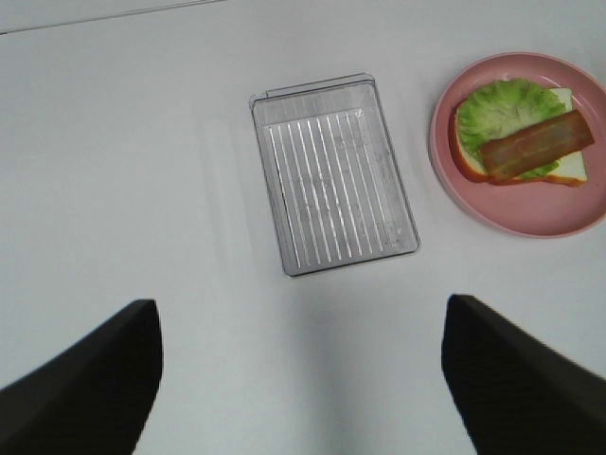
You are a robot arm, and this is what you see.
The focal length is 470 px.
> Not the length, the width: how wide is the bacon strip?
Roughly 42 millimeters
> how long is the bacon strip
Roughly 120 millimeters
